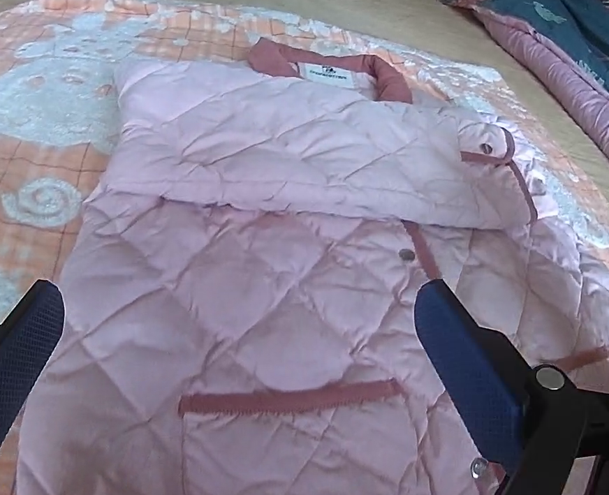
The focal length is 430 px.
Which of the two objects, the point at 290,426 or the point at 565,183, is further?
the point at 565,183

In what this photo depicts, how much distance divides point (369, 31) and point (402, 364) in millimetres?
745

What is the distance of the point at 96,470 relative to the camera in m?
0.192

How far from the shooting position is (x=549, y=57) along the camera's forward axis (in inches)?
34.83

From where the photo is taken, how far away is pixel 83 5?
0.557 m

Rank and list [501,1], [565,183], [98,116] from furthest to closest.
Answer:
1. [501,1]
2. [565,183]
3. [98,116]

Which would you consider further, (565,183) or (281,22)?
(281,22)

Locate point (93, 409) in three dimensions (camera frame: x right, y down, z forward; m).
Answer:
(-0.114, 0.098, 0.212)

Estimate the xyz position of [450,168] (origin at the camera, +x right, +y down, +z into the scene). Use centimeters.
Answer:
(15.1, -7.5, 42.0)

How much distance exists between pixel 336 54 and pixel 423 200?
394 millimetres

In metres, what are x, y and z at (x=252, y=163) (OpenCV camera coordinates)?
(-0.042, -0.068, 0.342)

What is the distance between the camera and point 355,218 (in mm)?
392

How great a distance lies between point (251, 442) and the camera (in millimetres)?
232

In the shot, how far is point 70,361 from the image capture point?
0.734 feet

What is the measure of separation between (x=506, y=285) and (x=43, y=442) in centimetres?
38.7

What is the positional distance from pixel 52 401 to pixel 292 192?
0.764 ft

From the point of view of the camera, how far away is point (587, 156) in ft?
2.380

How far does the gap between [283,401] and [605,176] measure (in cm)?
76.9

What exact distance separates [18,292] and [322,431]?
0.760ft

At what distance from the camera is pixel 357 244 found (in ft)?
1.234

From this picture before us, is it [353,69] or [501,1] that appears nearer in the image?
[353,69]

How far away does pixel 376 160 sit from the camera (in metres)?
0.383

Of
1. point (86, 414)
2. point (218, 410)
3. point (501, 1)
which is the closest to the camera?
point (86, 414)
